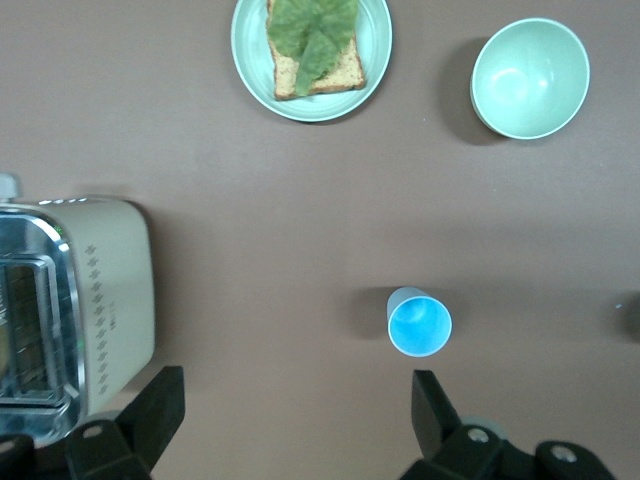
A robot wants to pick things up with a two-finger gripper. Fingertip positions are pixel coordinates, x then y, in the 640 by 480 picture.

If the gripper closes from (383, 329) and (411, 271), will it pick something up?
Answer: No

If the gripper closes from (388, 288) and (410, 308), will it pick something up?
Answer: Yes

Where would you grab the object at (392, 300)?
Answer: [[392, 290], [404, 308]]

